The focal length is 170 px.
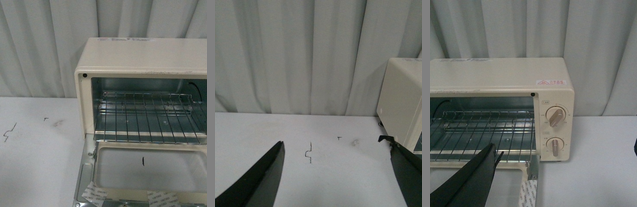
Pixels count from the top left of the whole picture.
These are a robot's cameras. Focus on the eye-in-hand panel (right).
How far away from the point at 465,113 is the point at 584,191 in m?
0.39

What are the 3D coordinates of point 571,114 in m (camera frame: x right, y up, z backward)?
(0.070, -0.021, -0.309)

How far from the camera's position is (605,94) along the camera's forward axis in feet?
1.70

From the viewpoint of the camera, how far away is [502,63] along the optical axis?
0.43 m

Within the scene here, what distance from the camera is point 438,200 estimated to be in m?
0.06

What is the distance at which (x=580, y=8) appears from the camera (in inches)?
15.21

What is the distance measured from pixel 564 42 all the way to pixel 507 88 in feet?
0.77

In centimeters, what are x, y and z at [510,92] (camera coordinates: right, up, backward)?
(-3.9, 1.8, -29.3)

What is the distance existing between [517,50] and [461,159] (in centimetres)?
29.7

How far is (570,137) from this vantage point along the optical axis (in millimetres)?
340

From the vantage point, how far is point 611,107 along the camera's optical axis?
0.54m

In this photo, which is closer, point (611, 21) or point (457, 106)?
point (611, 21)

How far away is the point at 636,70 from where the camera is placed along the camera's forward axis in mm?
444

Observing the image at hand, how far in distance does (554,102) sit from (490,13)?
271mm

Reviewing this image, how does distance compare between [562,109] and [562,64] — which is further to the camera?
[562,64]

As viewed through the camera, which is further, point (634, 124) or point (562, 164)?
point (634, 124)

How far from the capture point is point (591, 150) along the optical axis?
438mm
